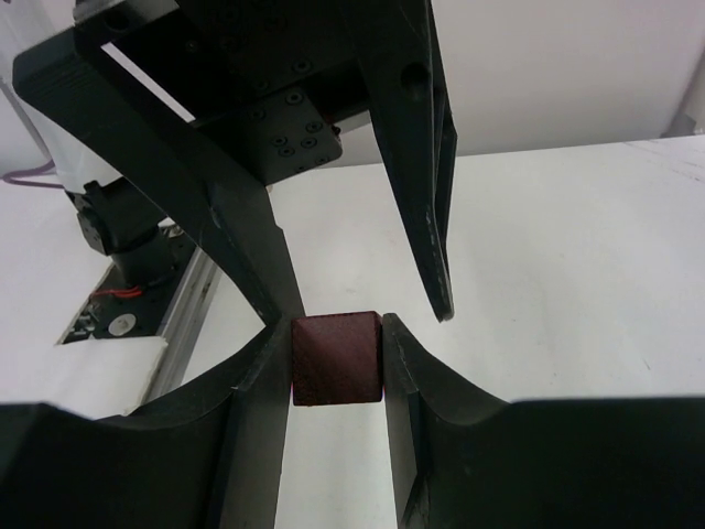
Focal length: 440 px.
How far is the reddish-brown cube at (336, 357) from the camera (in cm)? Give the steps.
Actual size ≈ 2.9 cm
Edges: (335, 314), (338, 403)
Size in pixels = √((338 - 335)² + (403 - 314)²) = 89 px
Depth = focal length · actual size / size in pixels = 440 · 2.9 / 89 = 14.3 cm
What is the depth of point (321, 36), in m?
0.129
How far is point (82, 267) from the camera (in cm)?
57.8
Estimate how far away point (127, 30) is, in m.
0.118
